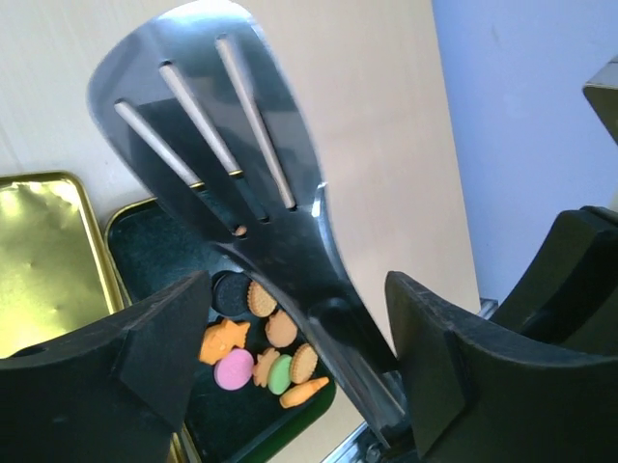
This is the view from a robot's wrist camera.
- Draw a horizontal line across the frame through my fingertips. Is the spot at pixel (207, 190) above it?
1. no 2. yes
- 2
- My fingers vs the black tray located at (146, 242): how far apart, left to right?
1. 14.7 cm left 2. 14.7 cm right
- 1
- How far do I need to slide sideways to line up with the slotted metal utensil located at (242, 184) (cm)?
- 1.3 cm left
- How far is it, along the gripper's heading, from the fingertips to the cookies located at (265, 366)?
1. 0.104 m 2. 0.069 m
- 2
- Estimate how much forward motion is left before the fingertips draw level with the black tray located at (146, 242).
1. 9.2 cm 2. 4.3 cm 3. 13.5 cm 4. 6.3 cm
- 3
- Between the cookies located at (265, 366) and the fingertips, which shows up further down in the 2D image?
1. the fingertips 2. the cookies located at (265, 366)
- 2
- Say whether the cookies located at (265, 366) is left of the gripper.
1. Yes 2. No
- 1
